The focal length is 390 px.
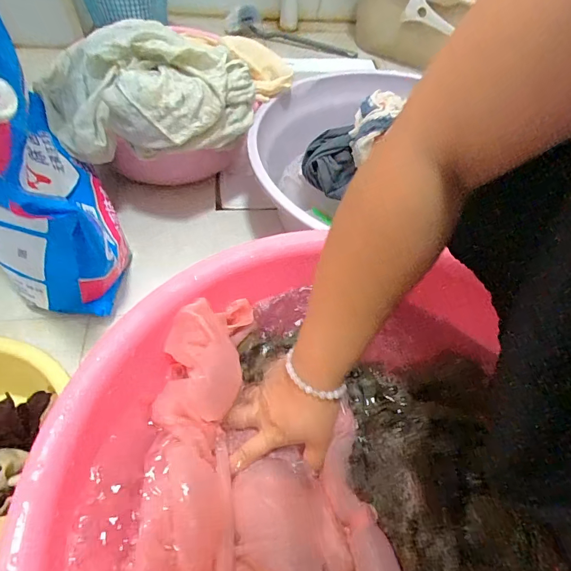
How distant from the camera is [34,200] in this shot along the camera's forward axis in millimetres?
426

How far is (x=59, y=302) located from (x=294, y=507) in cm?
37.6

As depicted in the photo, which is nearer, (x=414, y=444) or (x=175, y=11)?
(x=414, y=444)

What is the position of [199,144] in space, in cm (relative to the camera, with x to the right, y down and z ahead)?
(-11.9, -19.5, 54.5)

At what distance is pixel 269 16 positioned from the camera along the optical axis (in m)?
1.143

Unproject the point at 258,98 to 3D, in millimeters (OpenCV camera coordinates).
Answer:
(-43, -301, 633)

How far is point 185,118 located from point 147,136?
0.182 ft

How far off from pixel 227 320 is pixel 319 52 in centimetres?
91.5

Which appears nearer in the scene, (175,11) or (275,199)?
(275,199)

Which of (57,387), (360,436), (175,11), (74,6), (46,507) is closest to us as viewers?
(46,507)

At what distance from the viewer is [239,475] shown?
0.369 m

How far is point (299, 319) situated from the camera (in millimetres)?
440

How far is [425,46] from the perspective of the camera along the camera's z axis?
3.316 feet

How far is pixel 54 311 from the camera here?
51.4 cm

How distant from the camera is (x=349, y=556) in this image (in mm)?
321

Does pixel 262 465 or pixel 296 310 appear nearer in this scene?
pixel 262 465

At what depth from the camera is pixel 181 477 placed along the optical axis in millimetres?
335

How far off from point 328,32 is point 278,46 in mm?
217

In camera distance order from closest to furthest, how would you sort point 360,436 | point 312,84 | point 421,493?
point 421,493 < point 360,436 < point 312,84

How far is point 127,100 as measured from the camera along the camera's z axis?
18.95 inches

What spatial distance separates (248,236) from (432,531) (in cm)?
50.1

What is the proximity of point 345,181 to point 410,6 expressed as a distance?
0.611 metres

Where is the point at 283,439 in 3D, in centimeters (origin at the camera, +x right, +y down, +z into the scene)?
(-0.2, 14.5, 37.1)
